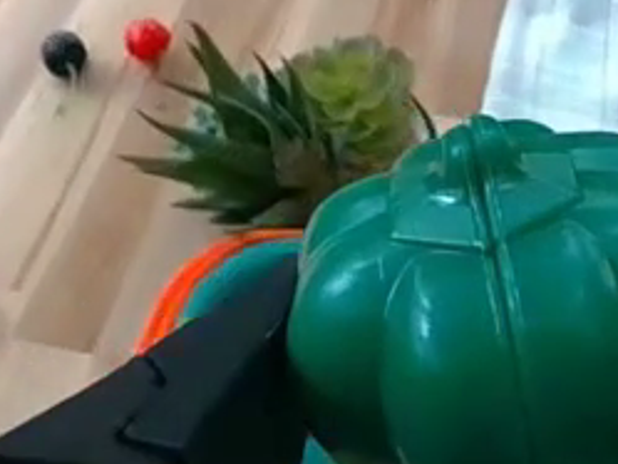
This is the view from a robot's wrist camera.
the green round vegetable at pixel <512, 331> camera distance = 0.071 metres.
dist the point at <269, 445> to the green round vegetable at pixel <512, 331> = 0.029 metres.
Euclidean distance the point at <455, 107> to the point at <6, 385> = 0.270 metres.
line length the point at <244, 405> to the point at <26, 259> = 0.363 metres.
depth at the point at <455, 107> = 0.462 metres.
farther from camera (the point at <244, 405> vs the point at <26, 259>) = The point at <26, 259>.
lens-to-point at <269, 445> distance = 0.084 metres.
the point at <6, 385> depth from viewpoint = 0.384 metres.
